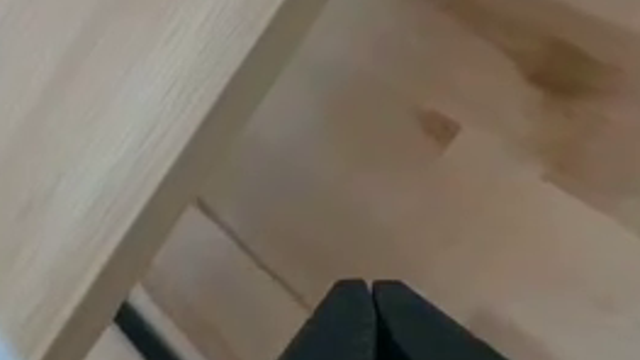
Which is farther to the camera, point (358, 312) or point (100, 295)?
point (100, 295)

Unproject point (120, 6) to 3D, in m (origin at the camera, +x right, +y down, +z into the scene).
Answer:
(-0.044, -0.038, 0.173)

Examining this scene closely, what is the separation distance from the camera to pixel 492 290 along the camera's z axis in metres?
0.264

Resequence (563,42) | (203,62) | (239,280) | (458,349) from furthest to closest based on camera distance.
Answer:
(239,280) → (563,42) → (203,62) → (458,349)

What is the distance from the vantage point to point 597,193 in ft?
0.838

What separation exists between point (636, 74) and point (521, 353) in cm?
9.8

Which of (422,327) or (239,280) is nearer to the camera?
(422,327)

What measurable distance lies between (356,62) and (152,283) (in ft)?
0.423

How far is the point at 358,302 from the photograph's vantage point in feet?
0.320

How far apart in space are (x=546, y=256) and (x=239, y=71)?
0.479 ft

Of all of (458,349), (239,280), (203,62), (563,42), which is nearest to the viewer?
(458,349)

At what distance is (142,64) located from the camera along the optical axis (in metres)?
0.164

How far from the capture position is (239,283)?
31.8 cm

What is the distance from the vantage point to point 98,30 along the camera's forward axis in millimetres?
174

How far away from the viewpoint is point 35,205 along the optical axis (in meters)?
0.170

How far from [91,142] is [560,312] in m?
0.158

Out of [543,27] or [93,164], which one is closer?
[93,164]

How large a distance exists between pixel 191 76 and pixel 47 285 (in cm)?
5.2

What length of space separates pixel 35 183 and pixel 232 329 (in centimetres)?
15.6

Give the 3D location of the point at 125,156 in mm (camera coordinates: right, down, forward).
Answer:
(-39, -5, 160)

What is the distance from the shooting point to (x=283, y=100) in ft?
1.090

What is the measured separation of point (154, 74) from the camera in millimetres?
162

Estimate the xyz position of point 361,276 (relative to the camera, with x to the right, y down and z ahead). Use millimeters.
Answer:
(15, 35, 291)
